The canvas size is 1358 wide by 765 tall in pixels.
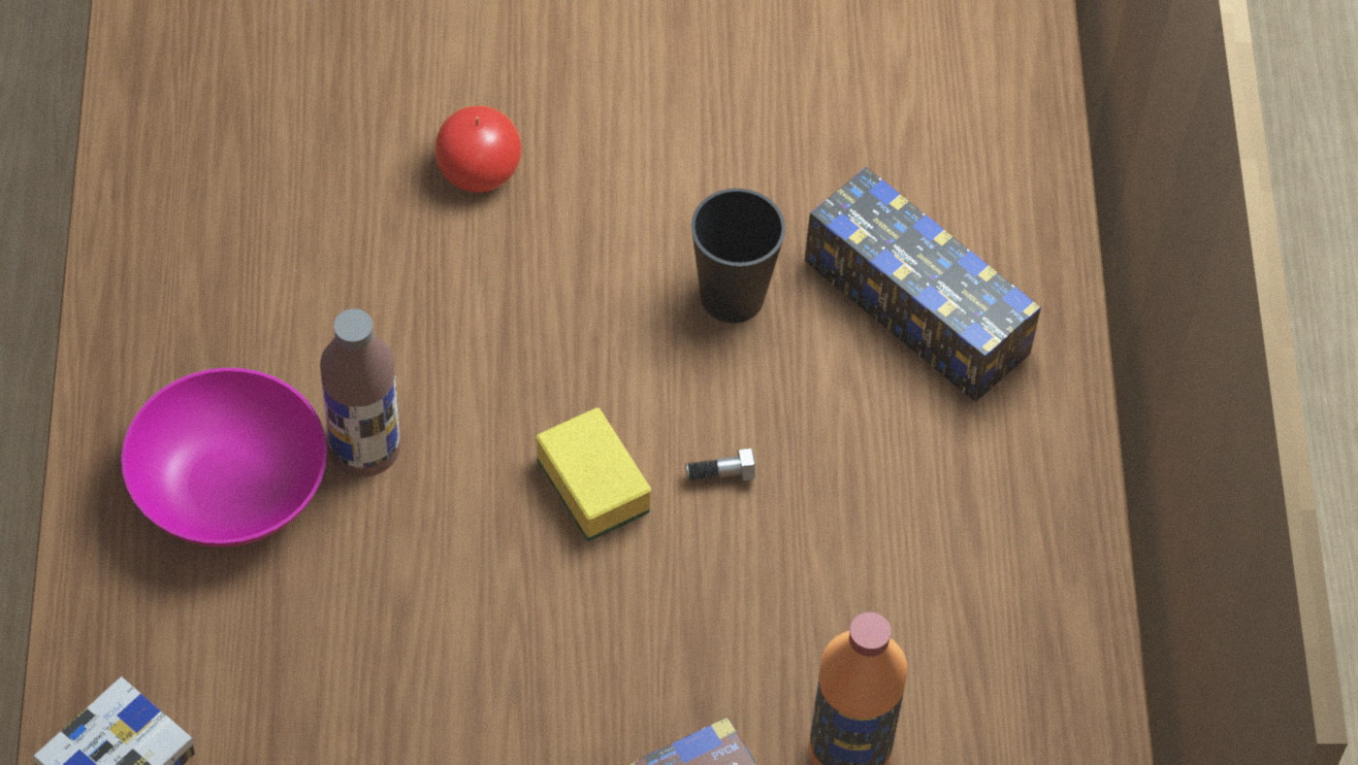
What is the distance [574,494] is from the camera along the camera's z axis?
2.664m

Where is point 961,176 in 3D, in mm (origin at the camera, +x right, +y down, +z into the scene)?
(246, -180, 2890)

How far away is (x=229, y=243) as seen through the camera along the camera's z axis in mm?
2828

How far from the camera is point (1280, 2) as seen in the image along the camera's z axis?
3818mm

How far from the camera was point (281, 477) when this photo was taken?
2.701 m

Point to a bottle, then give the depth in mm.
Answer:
(360,397), 2606 mm

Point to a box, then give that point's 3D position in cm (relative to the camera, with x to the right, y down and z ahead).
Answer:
[921,283], at (20.0, -8.1, 274.1)

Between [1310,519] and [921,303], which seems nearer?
[1310,519]

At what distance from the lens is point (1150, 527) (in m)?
2.728

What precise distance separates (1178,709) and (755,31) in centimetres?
74.9

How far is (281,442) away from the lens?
271.2 cm

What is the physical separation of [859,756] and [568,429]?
373 mm

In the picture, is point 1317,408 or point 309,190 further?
point 1317,408

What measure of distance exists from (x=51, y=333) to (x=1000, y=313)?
1.225 metres

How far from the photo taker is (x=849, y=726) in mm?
2492

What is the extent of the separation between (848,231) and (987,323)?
0.471ft

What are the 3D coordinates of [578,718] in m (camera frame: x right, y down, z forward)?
(-0.079, 0.263, 2.600)

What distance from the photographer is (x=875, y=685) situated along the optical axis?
8.045 feet

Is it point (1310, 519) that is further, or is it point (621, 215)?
point (621, 215)
